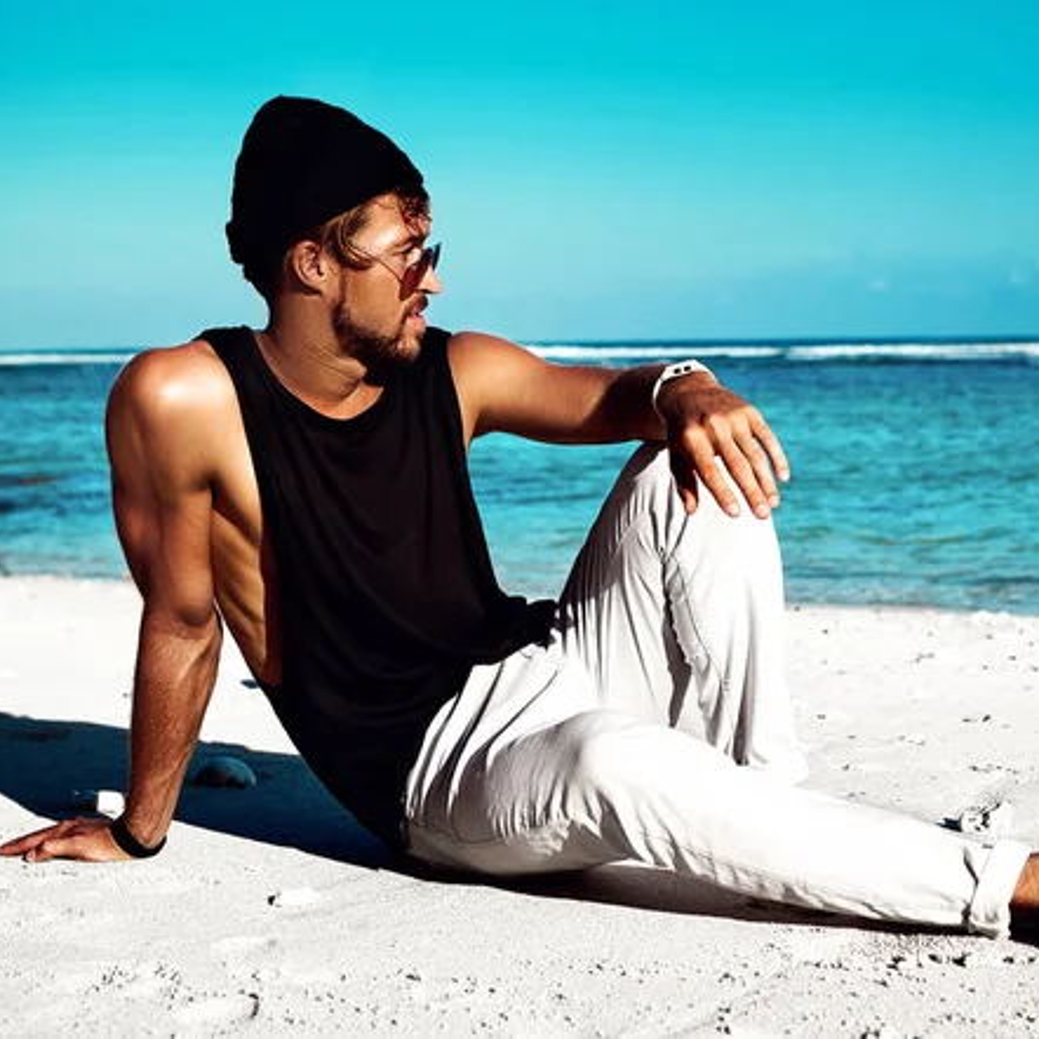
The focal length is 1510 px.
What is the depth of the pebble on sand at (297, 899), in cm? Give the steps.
Edge pixels: (267, 901), (320, 896)
Real size ≈ 11.4 cm
Size in the image = √((320 - 267)² + (901 - 896)²) = 53 px
Distance from the camera = focal length × real size / size in the image = 1510 × 11.4 / 53 = 324.8 cm
